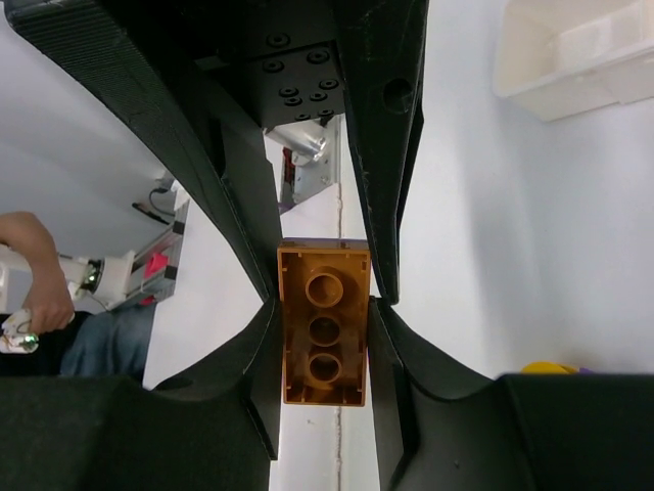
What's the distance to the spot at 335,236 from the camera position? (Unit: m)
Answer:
Maybe 0.490 m.
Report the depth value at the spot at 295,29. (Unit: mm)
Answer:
111 mm from the camera.
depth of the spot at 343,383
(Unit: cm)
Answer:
15.3 cm or so.
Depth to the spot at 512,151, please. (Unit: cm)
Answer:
34.7 cm from the camera.
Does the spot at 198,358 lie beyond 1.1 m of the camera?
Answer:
No
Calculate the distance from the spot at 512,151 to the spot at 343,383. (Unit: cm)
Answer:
Just about 28.1 cm.
